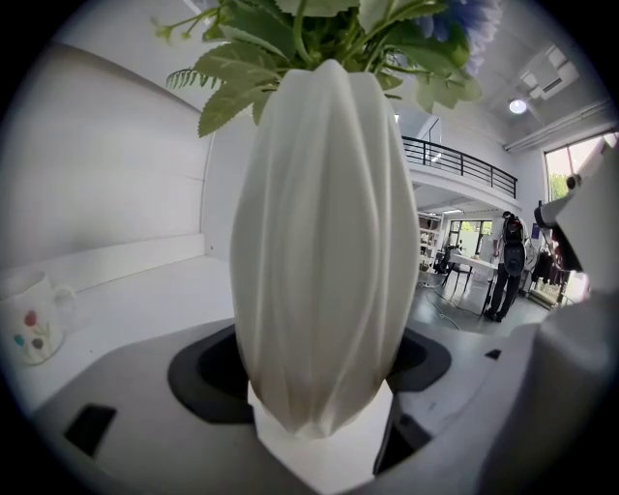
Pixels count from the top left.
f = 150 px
How much farther off is pixel (431, 290) than pixel (202, 243)? 2016 millimetres
How much farther off is pixel (207, 249) than pixel (225, 287)? 184 millimetres
From the camera's point of view, which is nearer: pixel (189, 295) or pixel (214, 189)? pixel (189, 295)
Is pixel (211, 140) at less than 700 millimetres from the camera? yes
Estimate the distance that separates pixel (211, 140) and pixel (202, 243). 371 millimetres
